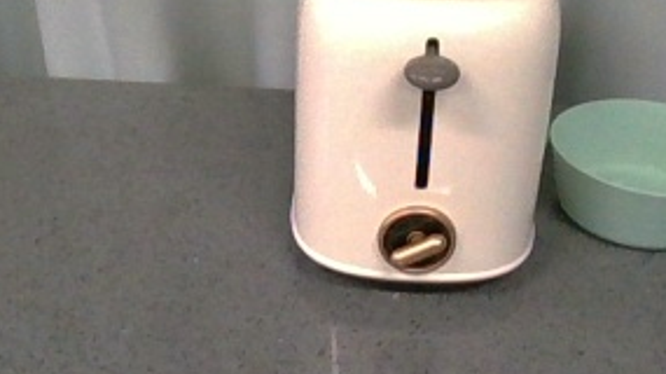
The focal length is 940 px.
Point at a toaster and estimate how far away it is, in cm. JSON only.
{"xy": [426, 61], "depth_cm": 40.8}
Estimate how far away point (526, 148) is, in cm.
46.1
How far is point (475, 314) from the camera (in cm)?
49.5
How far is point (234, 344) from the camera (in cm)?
47.2
